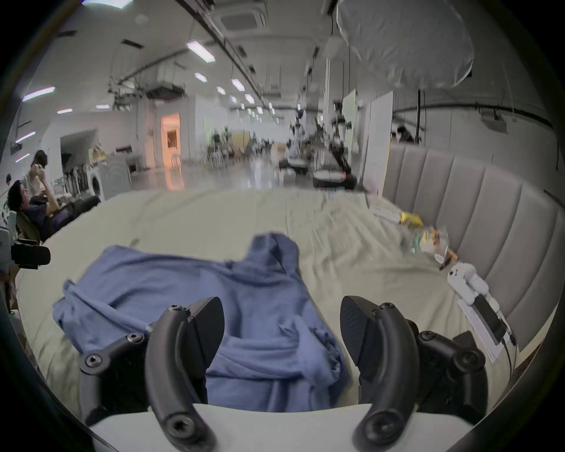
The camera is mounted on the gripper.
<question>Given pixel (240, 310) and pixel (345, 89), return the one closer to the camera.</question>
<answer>Pixel (240, 310)</answer>
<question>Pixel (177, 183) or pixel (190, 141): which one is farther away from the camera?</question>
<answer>Pixel (190, 141)</answer>
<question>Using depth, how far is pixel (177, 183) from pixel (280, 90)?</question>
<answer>5.69 m</answer>
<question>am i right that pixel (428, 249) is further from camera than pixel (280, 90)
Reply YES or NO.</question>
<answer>NO</answer>
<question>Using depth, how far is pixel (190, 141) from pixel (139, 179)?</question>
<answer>2.67 m</answer>
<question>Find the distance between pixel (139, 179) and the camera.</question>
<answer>4.13 m</answer>
